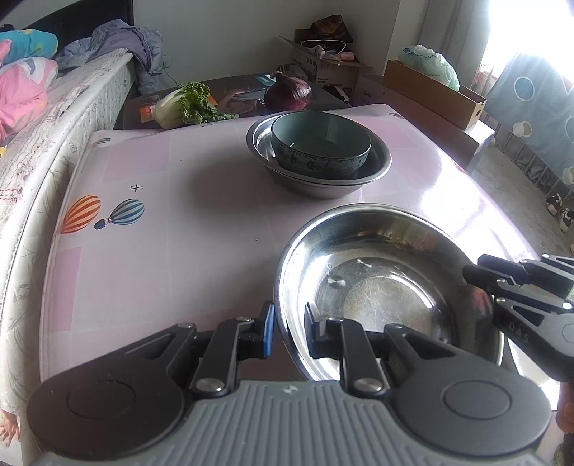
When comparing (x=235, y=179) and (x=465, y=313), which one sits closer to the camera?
(x=465, y=313)

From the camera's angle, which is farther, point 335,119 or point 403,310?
point 335,119

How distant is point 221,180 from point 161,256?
118 mm

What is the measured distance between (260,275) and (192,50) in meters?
1.690

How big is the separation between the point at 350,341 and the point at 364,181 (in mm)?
201

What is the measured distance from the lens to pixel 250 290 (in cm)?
22.0

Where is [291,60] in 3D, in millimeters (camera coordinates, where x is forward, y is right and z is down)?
(1494, 17, -1250)

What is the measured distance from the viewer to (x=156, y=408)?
0.047 meters

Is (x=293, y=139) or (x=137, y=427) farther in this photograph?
(x=293, y=139)

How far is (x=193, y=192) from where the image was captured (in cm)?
28.7

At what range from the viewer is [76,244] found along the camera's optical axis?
0.225m

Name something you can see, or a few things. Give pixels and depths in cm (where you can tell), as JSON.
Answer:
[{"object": "bed", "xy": [36, 143]}, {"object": "pink table", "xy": [161, 251], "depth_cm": 23.4}, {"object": "teal bowl", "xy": [319, 143], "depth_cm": 31.9}, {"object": "big steel basin", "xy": [387, 286], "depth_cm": 20.9}, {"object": "red cabbage", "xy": [288, 93], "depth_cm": 47.6}, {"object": "leafy cabbage", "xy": [183, 104], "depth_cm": 41.1}]

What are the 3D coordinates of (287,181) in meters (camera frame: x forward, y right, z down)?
(0.275, -0.002, -0.067)

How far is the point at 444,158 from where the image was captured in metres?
0.406

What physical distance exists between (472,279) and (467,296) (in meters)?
0.017

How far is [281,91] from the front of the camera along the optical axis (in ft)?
1.564

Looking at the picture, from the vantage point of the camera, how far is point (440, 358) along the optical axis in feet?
0.210

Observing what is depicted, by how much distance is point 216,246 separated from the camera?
24.4 cm
